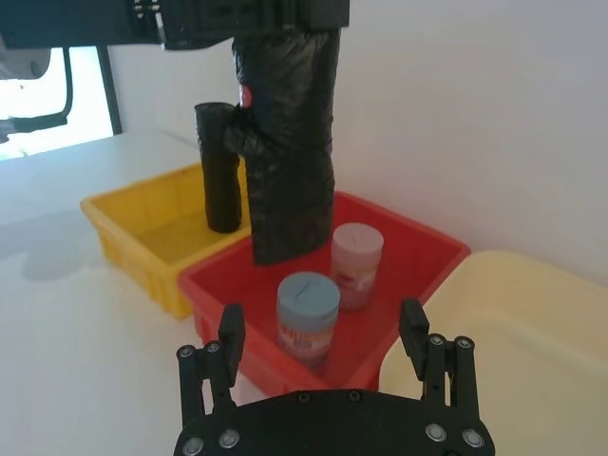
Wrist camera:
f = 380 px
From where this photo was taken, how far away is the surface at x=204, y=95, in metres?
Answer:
0.667 m
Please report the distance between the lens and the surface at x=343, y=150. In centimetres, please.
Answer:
52.2 cm
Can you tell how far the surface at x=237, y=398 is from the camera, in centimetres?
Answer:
30.7 cm
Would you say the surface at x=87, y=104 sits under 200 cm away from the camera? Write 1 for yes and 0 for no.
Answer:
1
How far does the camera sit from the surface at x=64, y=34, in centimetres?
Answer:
15.5 cm
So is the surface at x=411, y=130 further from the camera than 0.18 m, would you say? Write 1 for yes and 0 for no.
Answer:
1
